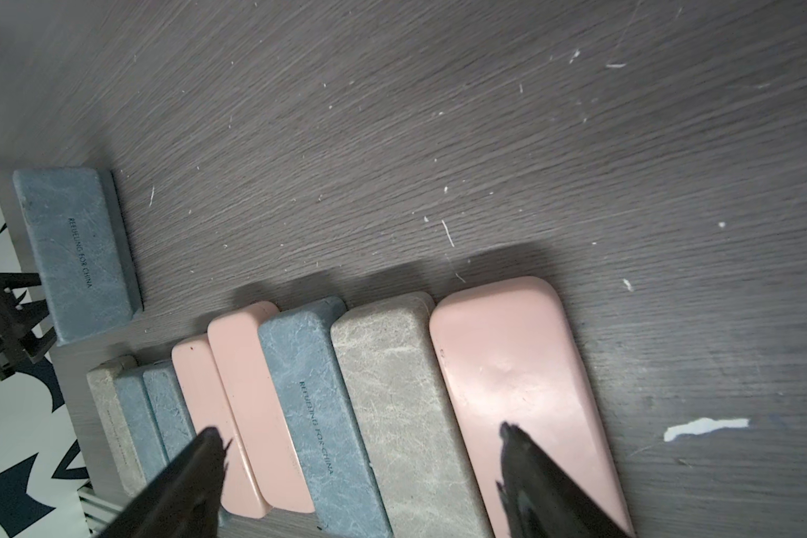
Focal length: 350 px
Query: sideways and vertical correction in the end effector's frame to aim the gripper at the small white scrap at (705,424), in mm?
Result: Right: 158 mm; down: 60 mm
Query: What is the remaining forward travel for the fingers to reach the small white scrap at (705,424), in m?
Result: 0.053 m
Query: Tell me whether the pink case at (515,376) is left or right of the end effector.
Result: Right
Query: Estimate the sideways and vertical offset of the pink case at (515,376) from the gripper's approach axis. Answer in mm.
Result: Right: 70 mm; down: 47 mm
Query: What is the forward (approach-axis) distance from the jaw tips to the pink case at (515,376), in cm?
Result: 6.8 cm
